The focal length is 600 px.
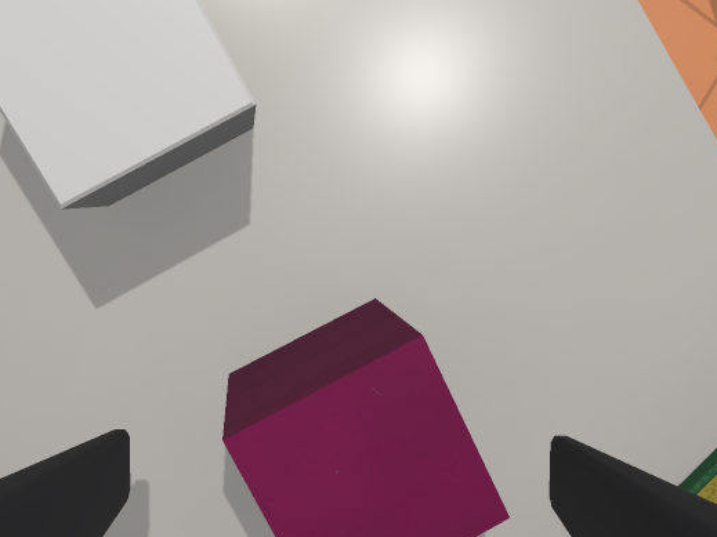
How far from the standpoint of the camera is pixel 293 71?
6.36 inches

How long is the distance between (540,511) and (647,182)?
0.106 metres

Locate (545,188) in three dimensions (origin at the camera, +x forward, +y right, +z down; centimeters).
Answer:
(17.9, 5.5, -2.4)

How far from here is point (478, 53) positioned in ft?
0.560

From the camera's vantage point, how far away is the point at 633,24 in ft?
0.584

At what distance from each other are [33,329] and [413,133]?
117 mm

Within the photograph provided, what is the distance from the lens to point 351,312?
17.0cm

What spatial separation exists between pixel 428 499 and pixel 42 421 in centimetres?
10.5

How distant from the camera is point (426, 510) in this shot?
0.435 ft

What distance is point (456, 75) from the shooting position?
0.170 m

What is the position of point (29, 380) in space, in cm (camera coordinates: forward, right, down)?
(15.8, -8.9, 3.0)

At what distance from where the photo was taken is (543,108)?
176 millimetres

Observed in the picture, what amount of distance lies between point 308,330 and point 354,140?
0.055m

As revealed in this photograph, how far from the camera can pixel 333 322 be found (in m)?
0.169
